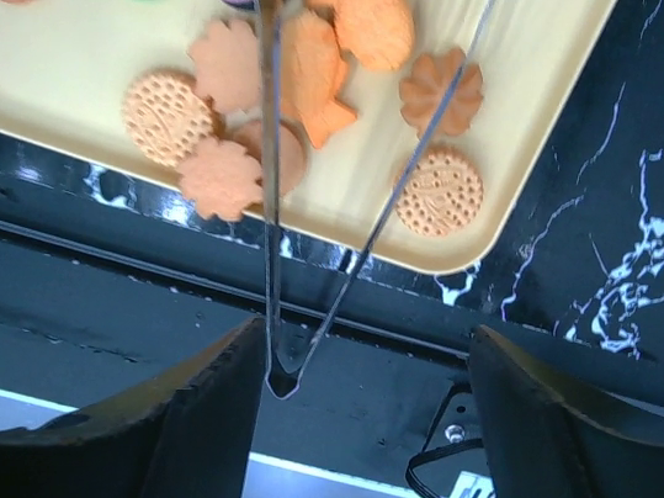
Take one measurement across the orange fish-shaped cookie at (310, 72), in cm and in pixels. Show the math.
Actual size ≈ 6.0 cm
Endpoints: (299, 14), (324, 143)
Size in pixels = √((324 − 299)² + (143 − 14)²) = 131 px
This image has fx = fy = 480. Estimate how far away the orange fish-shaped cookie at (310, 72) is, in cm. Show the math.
Distance = focal length × actual size ÷ size in pixels = 480 × 6.0 ÷ 131 = 22.0 cm
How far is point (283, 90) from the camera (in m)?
0.236
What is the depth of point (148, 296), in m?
0.307
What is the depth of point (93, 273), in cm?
30.1
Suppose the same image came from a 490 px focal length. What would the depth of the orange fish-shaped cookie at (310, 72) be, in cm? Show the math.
Distance = focal length × actual size ÷ size in pixels = 490 × 6.0 ÷ 131 = 22.4 cm
